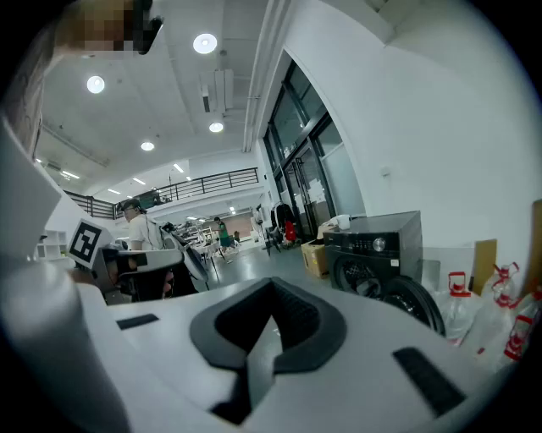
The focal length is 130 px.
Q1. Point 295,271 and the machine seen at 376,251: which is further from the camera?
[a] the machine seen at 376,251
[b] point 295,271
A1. [b] point 295,271

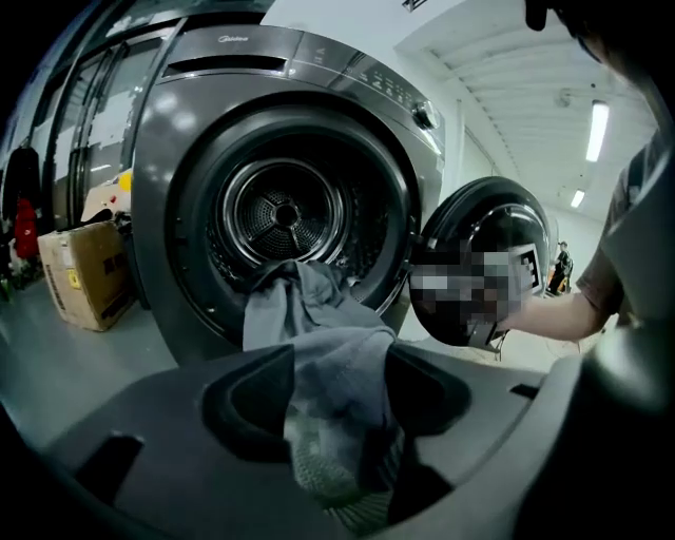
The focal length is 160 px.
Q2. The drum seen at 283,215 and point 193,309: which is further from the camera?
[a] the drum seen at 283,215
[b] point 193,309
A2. [a] the drum seen at 283,215

